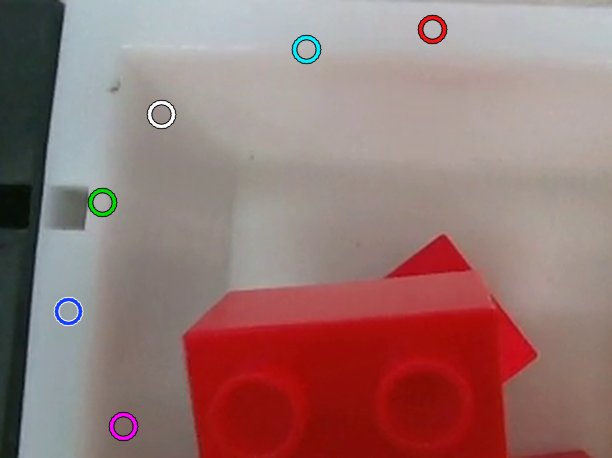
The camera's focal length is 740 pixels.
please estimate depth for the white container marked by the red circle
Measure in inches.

4.4 in.

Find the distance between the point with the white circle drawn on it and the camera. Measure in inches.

5.2 in.

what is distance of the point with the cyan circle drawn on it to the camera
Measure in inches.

4.5 in.

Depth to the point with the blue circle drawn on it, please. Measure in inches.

4.5 in.

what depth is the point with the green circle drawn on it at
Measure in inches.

4.6 in.

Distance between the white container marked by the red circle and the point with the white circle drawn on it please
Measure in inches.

2.0 in.

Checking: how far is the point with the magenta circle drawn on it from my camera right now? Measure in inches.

5.0 in.

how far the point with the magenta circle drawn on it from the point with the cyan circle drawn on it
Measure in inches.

2.7 in.

